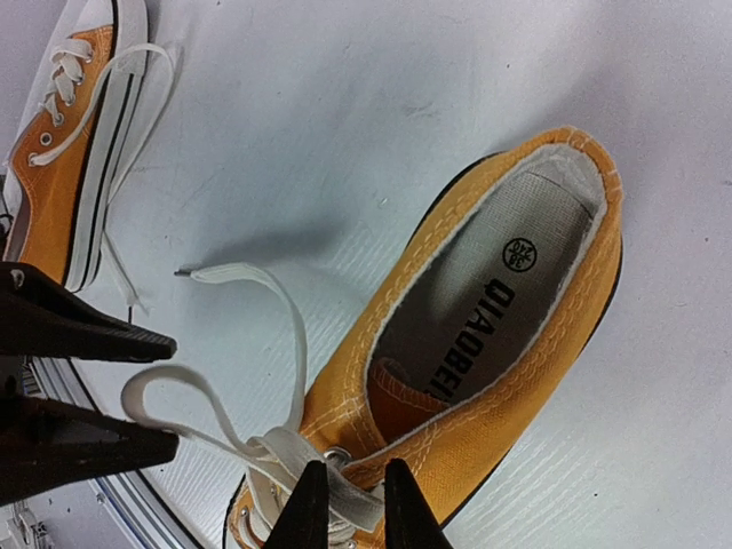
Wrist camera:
> The spot at pixel (92, 375) is it farther from camera than the spot at pixel (100, 345)?
A) Yes
B) No
A) Yes
> The spot at pixel (178, 174) is it farther from camera than the spot at pixel (424, 349)?
A) No
B) Yes
B) Yes
> The spot at pixel (296, 445) is it farther from camera than the spot at pixel (477, 495)?
A) Yes
B) No
B) No
> Tell me if the spot at pixel (168, 429) is nearer to the camera than 6 in.
A) Yes
B) No
A) Yes
